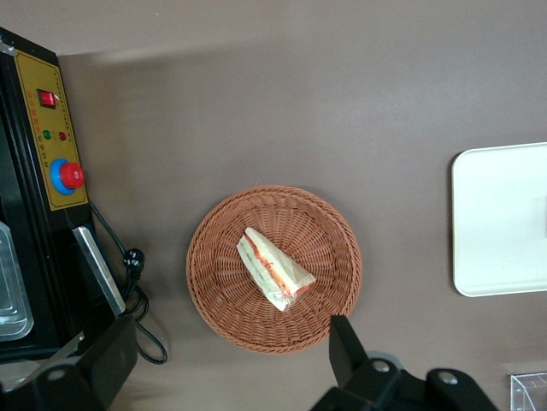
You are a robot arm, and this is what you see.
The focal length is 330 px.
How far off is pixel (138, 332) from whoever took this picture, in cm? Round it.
about 63 cm
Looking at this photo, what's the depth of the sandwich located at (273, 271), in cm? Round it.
about 50 cm
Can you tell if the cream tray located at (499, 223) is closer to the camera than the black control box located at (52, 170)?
no
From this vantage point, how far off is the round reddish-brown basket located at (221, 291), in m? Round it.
about 0.60 m
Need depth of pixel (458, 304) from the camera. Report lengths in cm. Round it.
about 61 cm
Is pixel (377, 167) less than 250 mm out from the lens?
no
